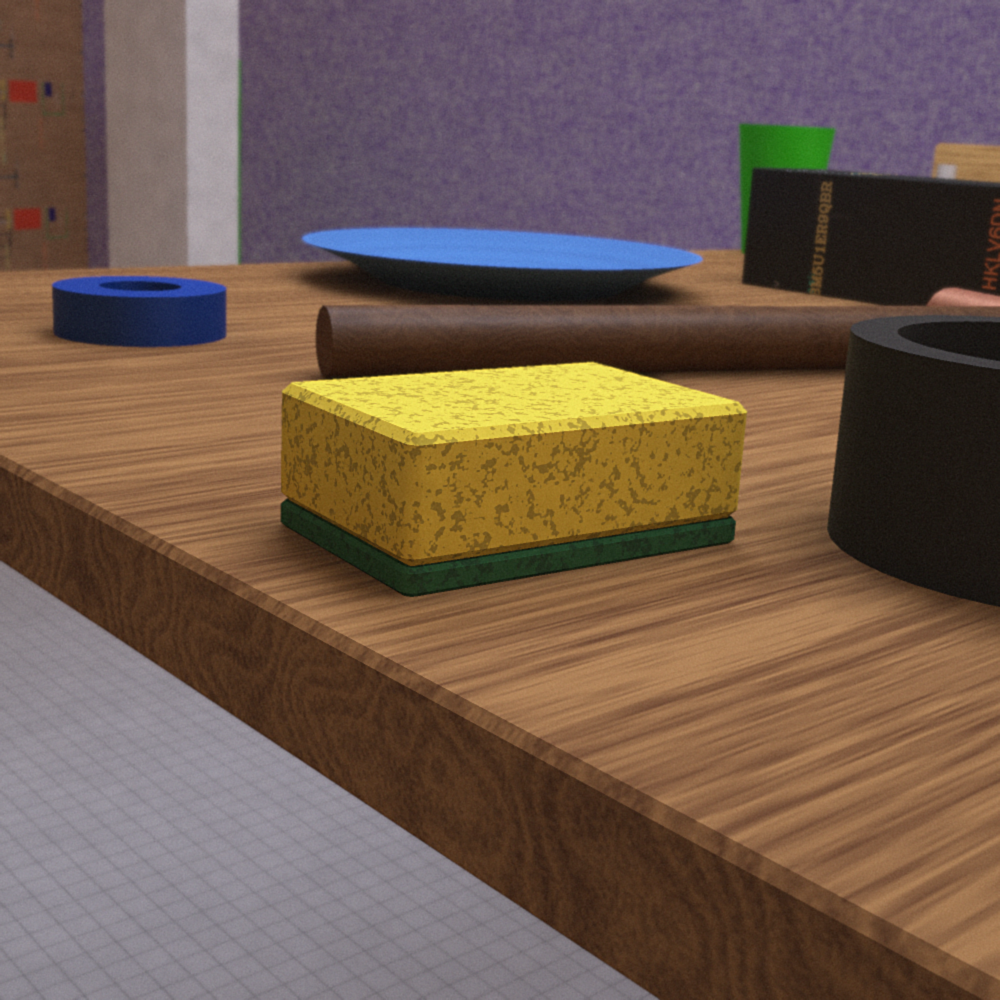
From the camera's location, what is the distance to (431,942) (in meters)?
1.503

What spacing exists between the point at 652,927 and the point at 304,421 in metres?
0.142

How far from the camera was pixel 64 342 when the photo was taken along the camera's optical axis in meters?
0.535

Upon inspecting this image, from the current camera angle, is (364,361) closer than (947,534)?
No

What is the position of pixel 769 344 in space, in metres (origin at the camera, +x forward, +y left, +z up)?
(0.536, -0.103, 0.059)

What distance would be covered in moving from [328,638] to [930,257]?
0.595 m

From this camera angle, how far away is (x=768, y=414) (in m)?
0.469

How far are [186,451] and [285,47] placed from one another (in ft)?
12.055

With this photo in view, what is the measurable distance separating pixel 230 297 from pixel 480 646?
1.536 feet

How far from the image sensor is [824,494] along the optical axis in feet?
1.210

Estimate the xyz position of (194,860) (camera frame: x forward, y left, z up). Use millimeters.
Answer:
(1641, 356, -420)

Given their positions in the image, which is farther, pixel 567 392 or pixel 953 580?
pixel 567 392

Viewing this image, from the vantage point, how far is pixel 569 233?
3.576m

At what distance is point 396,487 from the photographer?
27.0 cm

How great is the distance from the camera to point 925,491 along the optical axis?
0.293 meters

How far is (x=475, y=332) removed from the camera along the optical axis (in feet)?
1.617

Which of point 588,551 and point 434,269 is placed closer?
point 588,551
